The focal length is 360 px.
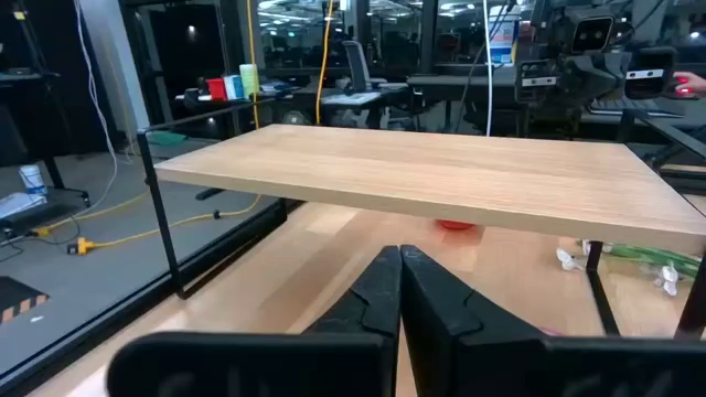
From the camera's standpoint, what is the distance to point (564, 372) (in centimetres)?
3.5

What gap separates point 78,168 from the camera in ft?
12.032

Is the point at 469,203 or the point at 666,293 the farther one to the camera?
the point at 666,293

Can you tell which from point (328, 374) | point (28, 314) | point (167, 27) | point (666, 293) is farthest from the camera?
point (167, 27)

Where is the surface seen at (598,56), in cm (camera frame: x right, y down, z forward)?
(32.5, -19.5, 47.5)

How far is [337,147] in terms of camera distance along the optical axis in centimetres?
36.1

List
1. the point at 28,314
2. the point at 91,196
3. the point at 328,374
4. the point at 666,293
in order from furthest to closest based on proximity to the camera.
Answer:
the point at 91,196
the point at 28,314
the point at 666,293
the point at 328,374

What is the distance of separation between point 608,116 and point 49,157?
3942 millimetres

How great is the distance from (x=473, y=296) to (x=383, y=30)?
11.612ft

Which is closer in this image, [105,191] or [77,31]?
[105,191]

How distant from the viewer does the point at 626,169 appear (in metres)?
0.277

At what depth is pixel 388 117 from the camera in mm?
2506

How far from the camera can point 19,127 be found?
9.967ft

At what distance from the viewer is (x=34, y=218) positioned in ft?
9.099

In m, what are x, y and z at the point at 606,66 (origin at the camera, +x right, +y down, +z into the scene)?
(0.330, -0.179, 0.467)

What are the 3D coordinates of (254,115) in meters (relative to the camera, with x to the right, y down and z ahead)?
(-0.642, -0.546, 2.245)

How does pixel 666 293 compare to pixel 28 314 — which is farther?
pixel 28 314

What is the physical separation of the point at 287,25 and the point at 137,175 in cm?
211.5

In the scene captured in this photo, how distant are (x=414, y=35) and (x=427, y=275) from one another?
349.0 cm

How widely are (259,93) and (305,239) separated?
2.082m

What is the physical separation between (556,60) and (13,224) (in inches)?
143.44

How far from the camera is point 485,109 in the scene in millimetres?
1068

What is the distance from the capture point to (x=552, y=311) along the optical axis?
1.141 ft
